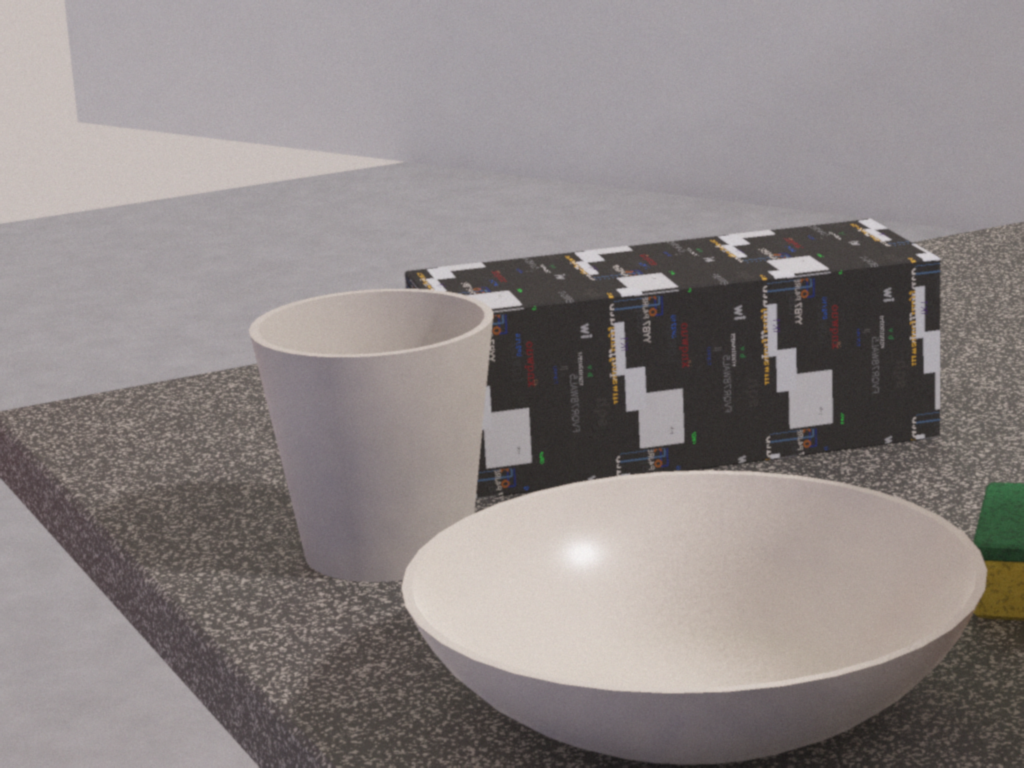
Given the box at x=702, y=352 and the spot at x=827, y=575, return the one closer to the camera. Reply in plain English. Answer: It looks like the spot at x=827, y=575 is nearer.
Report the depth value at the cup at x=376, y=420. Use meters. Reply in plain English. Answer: 0.791 m or so.
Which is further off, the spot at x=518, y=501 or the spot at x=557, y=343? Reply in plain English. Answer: The spot at x=557, y=343 is further away.
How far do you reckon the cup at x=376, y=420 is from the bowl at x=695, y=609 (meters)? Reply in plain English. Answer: That's roughly 0.125 m.
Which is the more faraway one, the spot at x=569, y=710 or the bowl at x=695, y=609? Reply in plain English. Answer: The bowl at x=695, y=609.
